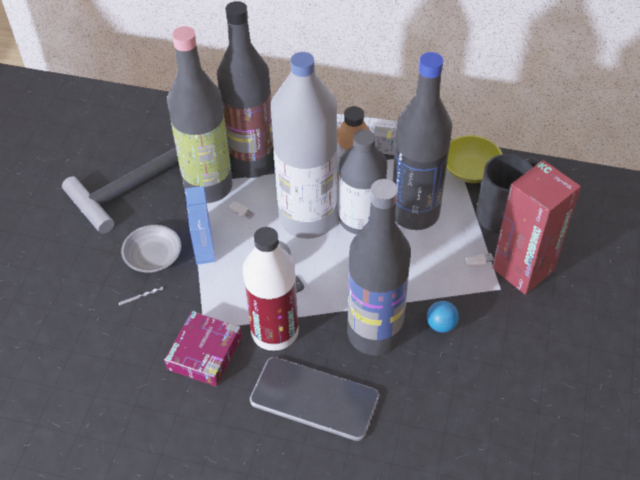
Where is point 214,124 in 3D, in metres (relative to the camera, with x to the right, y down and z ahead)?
(-0.149, -0.163, 1.313)

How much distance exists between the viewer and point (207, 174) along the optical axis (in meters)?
1.380

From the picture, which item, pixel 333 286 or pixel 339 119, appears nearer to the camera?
pixel 333 286

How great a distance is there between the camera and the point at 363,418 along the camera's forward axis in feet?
3.927

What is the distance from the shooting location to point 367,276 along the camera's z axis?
1.124m

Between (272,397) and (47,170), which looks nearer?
(272,397)

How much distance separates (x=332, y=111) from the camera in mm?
1216

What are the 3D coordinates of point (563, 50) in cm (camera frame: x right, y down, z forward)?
(43.9, -34.1, 167.4)

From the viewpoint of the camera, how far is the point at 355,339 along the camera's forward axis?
4.115 feet

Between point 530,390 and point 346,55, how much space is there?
0.837 metres

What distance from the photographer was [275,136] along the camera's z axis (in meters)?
1.249

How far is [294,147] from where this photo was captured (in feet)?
4.049

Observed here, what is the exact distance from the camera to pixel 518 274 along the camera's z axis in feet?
4.283

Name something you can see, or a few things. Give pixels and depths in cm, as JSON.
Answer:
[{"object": "box", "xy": [534, 226], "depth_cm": 121.5}, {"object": "mug", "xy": [496, 196], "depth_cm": 133.1}]

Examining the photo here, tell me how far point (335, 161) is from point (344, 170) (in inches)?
0.73

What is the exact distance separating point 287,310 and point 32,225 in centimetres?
45.7

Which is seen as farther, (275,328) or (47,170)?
(47,170)

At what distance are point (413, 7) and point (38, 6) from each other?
0.784 m
